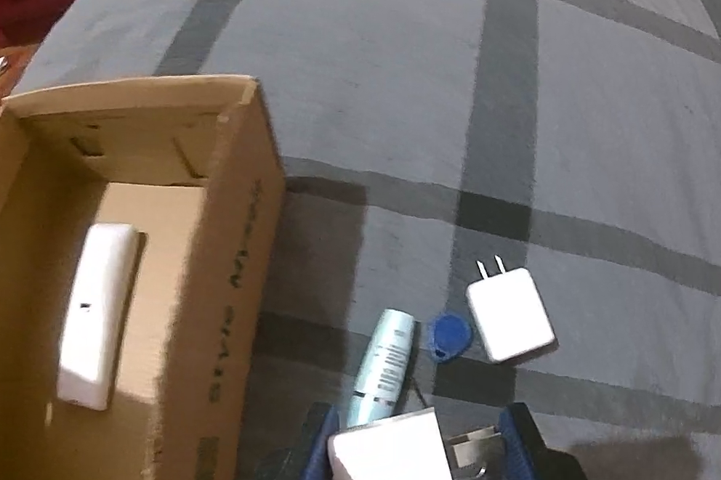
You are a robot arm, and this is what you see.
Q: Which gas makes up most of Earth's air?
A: Nitrogen
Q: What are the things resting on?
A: A grey fabric with darker stripes
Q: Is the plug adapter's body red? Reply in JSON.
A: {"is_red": false, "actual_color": "white"}
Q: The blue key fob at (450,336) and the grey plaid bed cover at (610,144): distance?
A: Best guess: 21.2 cm.
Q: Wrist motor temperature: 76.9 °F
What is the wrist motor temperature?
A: The wrist motor temperature is 76.9 °F.
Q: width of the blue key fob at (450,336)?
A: Maybe 3.0 cm.
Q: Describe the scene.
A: An open cardboard box with a long white object inside sits on a striped grey cloth. Beside it lie a pale blue tube, a small round blue item and a white plug adapter. Part of a gripper shows at the bottom edge.
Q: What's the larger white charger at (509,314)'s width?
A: About 4.5 cm.
